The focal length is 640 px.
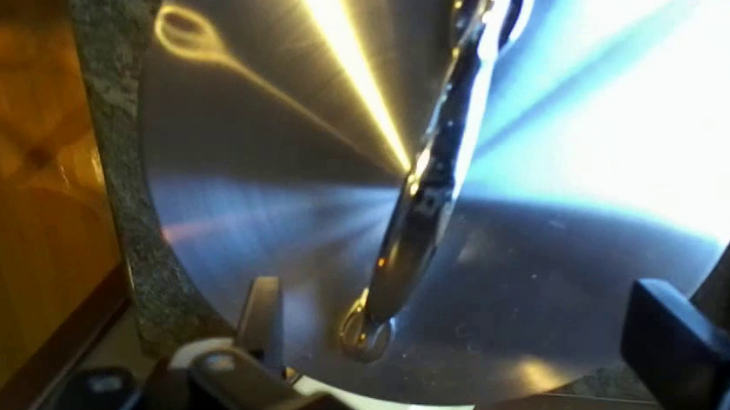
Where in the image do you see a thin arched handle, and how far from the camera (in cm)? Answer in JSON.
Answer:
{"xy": [436, 166], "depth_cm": 17.3}

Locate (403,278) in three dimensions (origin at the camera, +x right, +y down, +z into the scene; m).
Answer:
(0.011, 0.022, 0.190)

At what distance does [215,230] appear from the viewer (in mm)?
212

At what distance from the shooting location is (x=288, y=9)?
17.8cm

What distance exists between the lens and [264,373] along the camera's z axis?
112mm

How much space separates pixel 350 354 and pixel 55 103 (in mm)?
1583

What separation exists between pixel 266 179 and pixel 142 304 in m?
0.512

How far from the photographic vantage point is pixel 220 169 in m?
0.202

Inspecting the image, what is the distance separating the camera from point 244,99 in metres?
0.190

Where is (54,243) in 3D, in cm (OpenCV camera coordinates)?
(-87.8, 10.9, 175.5)

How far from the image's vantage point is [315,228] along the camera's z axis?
0.206m

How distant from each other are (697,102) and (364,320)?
116mm

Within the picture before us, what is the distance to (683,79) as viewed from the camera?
0.178 m

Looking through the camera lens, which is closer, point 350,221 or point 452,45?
point 452,45

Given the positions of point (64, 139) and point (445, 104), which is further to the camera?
point (64, 139)

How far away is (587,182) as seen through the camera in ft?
0.620
